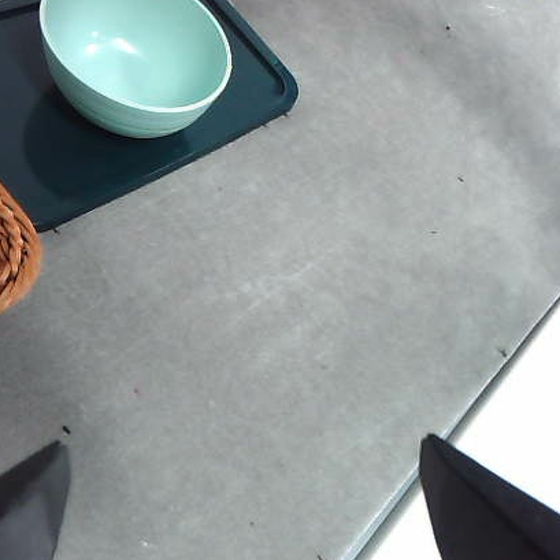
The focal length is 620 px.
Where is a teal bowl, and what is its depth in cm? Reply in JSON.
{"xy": [137, 52], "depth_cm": 45.1}
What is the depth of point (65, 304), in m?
0.358
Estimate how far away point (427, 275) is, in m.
0.475
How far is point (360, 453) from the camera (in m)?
0.388
